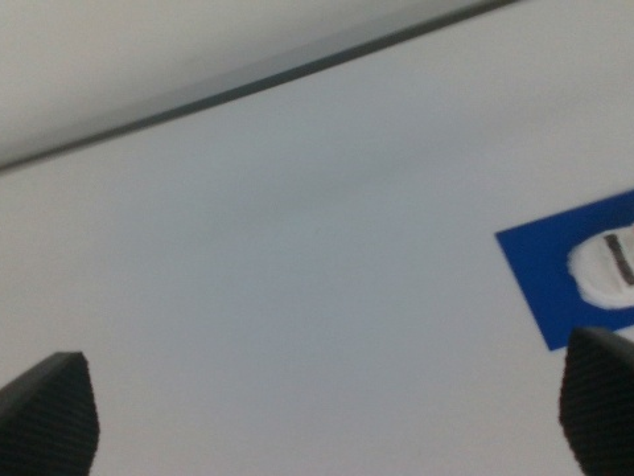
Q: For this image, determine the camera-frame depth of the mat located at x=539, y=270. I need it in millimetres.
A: Approx. 467 millimetres
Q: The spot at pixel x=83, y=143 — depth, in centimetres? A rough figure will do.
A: Approx. 59 centimetres
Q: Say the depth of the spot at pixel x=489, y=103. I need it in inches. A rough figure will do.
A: Approx. 22 inches
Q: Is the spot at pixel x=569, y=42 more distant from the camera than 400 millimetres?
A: Yes
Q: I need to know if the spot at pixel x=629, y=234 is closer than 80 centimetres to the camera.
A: Yes
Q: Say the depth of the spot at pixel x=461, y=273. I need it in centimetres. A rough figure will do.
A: Approx. 48 centimetres
